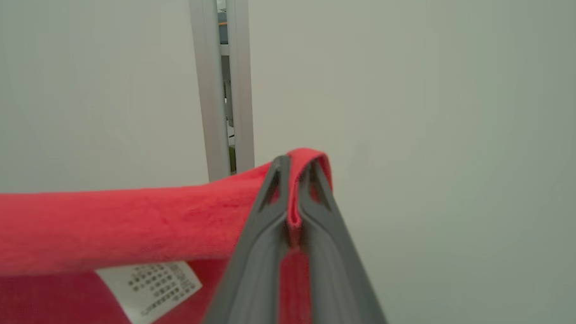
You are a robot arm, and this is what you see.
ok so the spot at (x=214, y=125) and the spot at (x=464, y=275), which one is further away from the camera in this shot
The spot at (x=464, y=275) is farther.

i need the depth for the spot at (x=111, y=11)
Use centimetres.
Roughly 44.3 cm.

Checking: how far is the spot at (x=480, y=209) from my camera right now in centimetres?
Around 55.5 cm.

